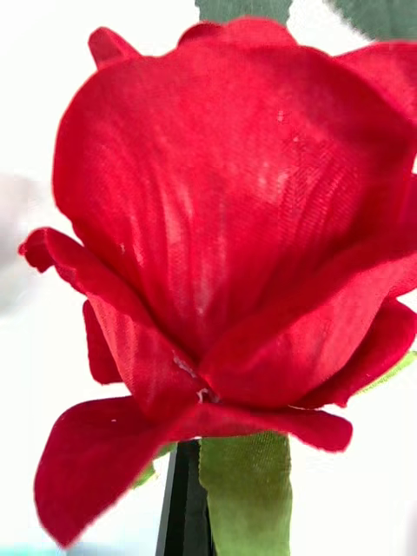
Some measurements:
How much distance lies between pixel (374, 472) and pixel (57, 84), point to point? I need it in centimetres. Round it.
17 cm
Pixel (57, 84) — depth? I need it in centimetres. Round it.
10 cm
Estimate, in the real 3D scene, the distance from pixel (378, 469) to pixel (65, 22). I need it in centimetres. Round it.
18 cm
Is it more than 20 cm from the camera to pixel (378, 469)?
Nope
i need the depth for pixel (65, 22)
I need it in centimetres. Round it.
10 cm
